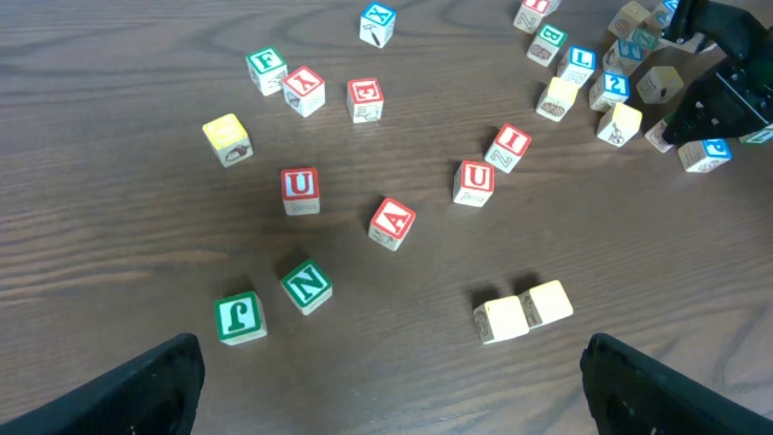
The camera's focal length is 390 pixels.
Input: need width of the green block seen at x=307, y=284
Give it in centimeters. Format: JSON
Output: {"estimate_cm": 3.1}
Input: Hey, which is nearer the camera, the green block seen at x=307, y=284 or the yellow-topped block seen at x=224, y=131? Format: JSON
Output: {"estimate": "green block"}
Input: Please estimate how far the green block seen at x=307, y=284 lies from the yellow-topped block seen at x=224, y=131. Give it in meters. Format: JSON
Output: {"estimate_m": 0.159}
